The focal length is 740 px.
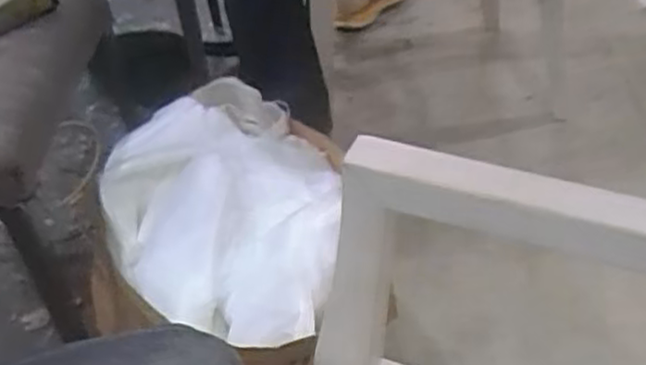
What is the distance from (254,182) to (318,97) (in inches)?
11.27

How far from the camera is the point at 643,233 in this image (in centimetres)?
39.1

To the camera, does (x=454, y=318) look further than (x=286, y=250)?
Yes

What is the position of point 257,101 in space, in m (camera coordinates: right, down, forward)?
(-0.101, -0.125, 1.138)

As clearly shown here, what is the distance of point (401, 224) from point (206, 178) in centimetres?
35.8

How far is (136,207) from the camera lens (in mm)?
1010

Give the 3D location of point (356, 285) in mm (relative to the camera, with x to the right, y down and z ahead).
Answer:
(24, 73, 521)

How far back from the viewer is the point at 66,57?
1.034m

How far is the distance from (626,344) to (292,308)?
0.533 metres

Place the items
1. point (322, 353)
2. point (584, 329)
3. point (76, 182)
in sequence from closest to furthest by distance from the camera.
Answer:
point (322, 353) → point (584, 329) → point (76, 182)

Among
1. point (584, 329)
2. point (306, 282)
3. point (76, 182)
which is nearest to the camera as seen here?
point (306, 282)

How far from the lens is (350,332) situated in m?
0.533

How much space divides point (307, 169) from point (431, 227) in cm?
26.1

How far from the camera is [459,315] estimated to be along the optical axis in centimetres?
118.5

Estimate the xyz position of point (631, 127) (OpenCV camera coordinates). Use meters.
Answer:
(0.580, -0.104, 1.383)

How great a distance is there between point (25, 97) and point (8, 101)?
20 mm

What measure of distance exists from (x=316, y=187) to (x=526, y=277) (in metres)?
0.375

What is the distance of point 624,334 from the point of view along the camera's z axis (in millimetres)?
1105

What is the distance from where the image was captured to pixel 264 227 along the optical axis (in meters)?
0.994

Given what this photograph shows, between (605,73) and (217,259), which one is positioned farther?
(605,73)

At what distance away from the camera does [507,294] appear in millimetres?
1183

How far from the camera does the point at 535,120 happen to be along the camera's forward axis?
59.10 inches
